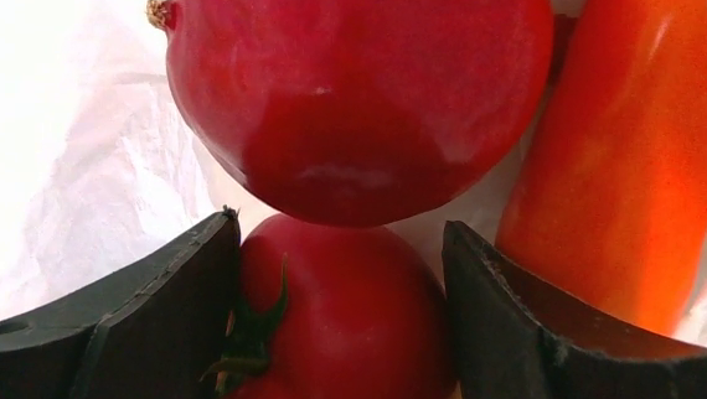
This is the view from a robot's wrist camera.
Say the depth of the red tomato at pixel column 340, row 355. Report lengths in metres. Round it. 0.11 meters
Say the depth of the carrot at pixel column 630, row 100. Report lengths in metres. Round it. 0.11 meters
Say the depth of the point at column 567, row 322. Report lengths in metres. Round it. 0.08 meters
